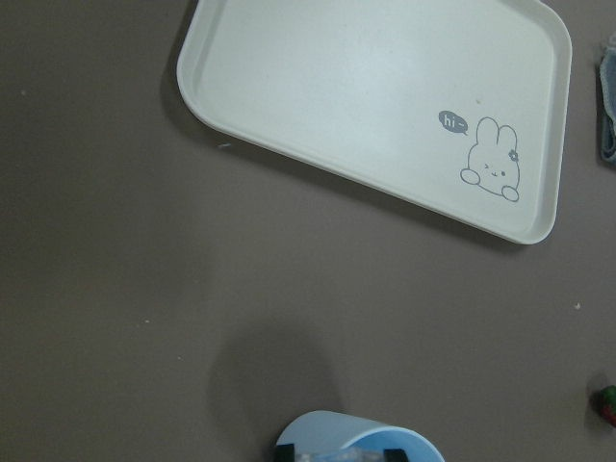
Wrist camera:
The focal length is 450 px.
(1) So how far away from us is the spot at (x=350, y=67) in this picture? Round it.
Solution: 32 cm.
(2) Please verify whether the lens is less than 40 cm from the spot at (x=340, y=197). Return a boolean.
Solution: True
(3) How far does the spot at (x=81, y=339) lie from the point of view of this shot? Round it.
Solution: 23 cm.
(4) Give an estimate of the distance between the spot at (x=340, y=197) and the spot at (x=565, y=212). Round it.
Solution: 21 cm.
